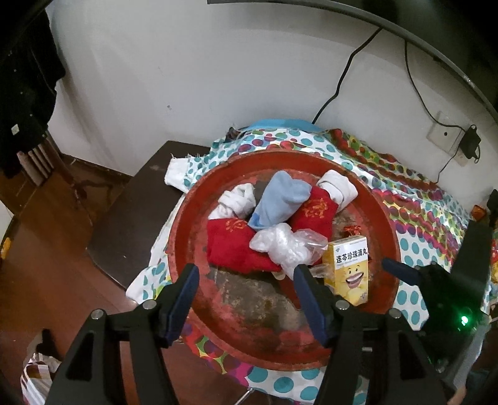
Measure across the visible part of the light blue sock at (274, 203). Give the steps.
True size ≈ 4.3 cm
Opposite edges: (261, 196), (293, 213)
Apparent size = √((293 − 261)² + (213 − 196)²) = 36 px
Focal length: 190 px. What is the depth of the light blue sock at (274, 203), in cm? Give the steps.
Depth = focal length × true size / apparent size = 190 × 4.3 / 36 = 22.7 cm
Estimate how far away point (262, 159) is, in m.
0.322
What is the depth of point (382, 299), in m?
0.187
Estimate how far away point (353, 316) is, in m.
0.064
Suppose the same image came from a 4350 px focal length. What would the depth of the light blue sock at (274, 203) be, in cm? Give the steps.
Depth = focal length × true size / apparent size = 4350 × 4.3 / 36 = 519.6 cm
